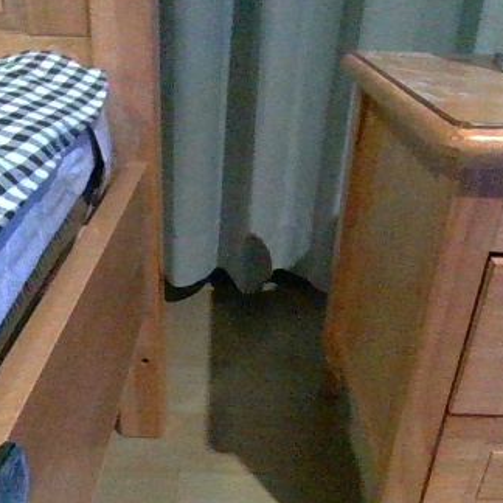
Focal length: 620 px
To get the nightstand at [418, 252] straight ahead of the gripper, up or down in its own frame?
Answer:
down
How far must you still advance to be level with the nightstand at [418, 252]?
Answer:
37.9 centimeters
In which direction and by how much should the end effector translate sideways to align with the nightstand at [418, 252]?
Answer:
right by 15.2 centimeters
